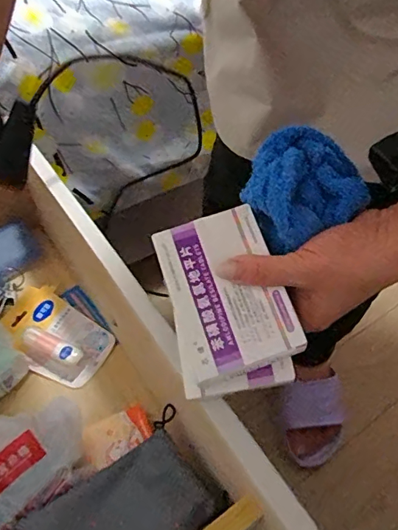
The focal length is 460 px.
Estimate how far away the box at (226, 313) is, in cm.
30.5
